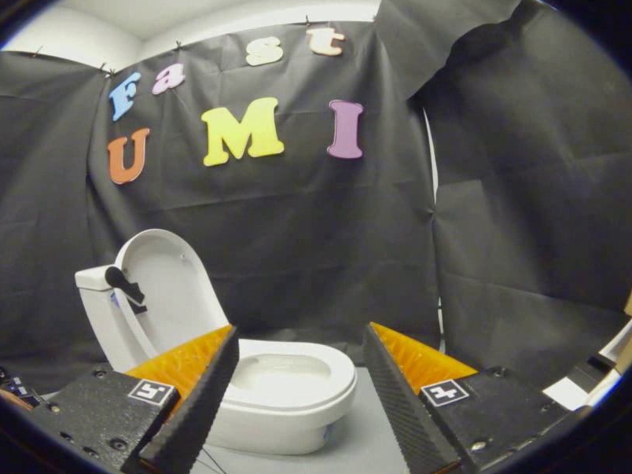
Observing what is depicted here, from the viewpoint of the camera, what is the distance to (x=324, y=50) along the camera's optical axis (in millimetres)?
979

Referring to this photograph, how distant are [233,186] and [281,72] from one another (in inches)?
28.64

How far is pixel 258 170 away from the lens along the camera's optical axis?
1081 mm

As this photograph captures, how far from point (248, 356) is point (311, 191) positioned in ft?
2.660

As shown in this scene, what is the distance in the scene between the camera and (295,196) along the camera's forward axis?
111.6 cm

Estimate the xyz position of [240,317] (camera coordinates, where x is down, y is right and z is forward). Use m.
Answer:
(0.488, -0.387, 1.220)

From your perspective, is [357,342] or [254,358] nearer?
[254,358]

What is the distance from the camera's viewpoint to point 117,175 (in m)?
1.053

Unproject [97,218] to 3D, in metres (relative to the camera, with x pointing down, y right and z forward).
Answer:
(-0.107, -1.246, 1.038)

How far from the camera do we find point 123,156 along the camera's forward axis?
1.044 metres

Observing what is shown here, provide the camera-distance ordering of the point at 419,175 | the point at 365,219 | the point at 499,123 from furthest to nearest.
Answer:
the point at 365,219 → the point at 419,175 → the point at 499,123

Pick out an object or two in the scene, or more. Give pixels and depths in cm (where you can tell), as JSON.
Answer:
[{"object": "grey floor", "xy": [361, 453]}, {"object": "tank", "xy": [99, 297], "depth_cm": 37.5}, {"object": "toilet", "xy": [266, 399], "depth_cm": 40.5}]

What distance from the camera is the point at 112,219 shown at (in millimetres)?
1042

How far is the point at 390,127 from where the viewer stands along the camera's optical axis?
100.0 centimetres

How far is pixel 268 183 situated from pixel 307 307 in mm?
714

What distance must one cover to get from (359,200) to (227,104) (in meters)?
0.850

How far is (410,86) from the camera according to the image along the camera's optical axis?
2.893 feet

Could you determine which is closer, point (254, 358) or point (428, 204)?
point (254, 358)
